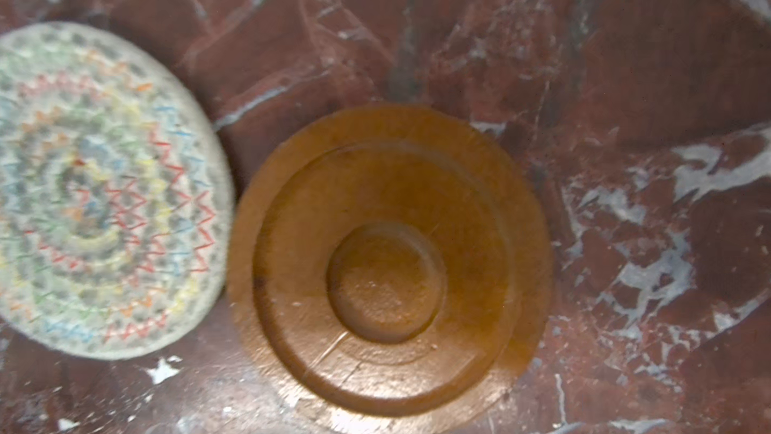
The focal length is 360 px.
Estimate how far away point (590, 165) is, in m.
0.121
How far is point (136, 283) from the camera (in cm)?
13.0
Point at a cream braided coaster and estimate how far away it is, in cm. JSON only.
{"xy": [83, 186], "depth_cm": 12.4}
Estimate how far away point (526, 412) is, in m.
0.141
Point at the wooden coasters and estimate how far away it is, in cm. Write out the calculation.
Position in the image: (389, 264)
Endpoints: (228, 265), (551, 277)
Apparent size = sqrt((551 - 228)^2 + (277 - 265)^2) = 323 px
True size: about 10.8 cm
Distance = focal length * true size / apparent size = 360 * 10.8 / 323 = 12.0 cm
